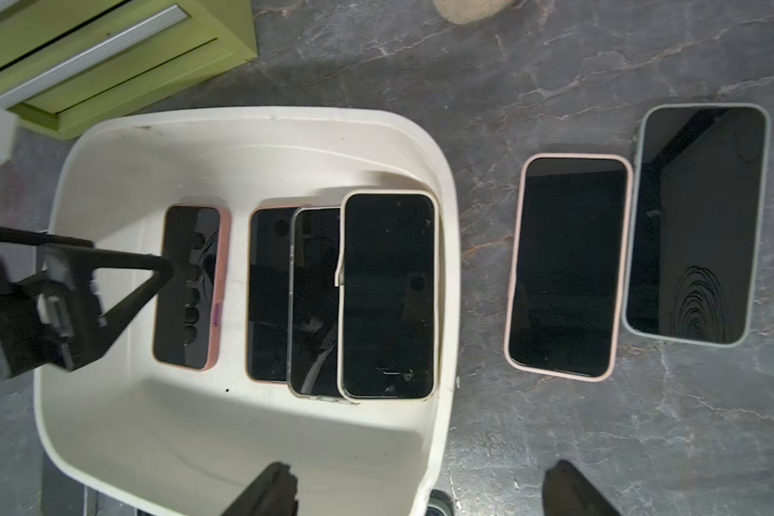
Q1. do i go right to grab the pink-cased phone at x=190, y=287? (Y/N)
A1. N

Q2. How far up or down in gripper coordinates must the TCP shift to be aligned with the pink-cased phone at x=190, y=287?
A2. down 3.0 inches

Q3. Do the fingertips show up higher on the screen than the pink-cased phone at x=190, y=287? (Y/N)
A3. N

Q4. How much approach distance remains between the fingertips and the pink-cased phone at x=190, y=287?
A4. approximately 9.6 inches

